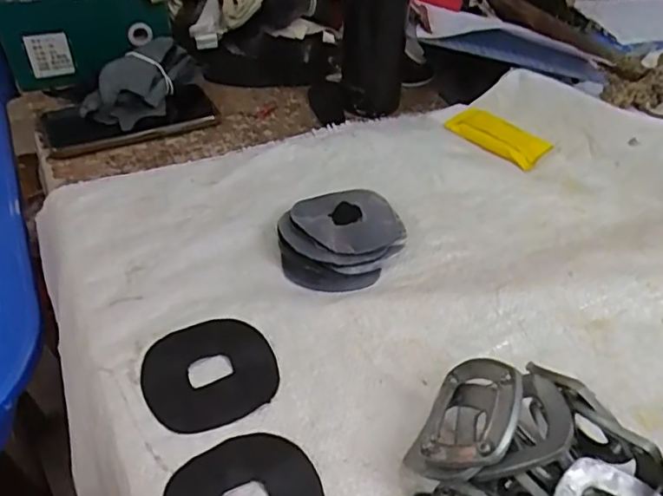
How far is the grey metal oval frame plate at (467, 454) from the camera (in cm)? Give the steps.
Endpoints: (501, 361), (440, 481)
Real size ≈ 7.2 cm
Size in the image = √((501 − 440)² + (481 − 361)²) = 135 px
Focal length ≈ 570 px
Distance from the camera = focal length × real size / size in the image = 570 × 7.2 / 135 = 30.4 cm
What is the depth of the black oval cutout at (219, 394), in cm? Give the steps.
Endpoints: (143, 397), (274, 353)
Real size ≈ 8.7 cm
Size in the image = √((274 − 143)² + (397 − 353)²) = 138 px
Distance from the camera = focal length × real size / size in the image = 570 × 8.7 / 138 = 35.9 cm
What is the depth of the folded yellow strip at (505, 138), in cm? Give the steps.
Endpoints: (455, 115), (540, 157)
Real size ≈ 9.4 cm
Size in the image = √((540 − 455)² + (157 − 115)²) = 95 px
Distance from the camera = focal length × real size / size in the image = 570 × 9.4 / 95 = 56.4 cm
